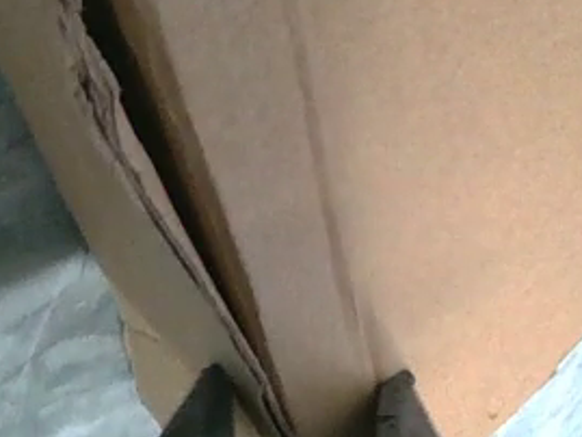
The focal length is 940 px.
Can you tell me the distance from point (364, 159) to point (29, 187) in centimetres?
6.6

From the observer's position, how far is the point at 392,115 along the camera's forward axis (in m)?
0.109

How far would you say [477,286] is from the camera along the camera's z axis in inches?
5.69

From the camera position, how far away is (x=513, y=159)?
133 mm

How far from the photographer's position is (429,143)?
0.117 m

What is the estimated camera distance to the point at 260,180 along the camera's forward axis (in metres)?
0.099

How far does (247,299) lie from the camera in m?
0.107

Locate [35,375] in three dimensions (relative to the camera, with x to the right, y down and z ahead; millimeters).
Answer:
(-46, 29, 172)

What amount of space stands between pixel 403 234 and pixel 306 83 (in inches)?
1.32

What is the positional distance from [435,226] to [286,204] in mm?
32

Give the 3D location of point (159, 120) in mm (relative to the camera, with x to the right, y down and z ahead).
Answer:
(-12, -9, 91)

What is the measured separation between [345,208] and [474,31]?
26 millimetres

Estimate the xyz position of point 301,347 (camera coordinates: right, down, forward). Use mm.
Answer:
(2, 16, 117)

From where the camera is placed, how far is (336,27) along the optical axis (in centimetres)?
9.6

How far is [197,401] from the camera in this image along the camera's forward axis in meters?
0.121

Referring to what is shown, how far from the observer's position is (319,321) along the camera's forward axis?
0.386ft

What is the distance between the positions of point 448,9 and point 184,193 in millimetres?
37
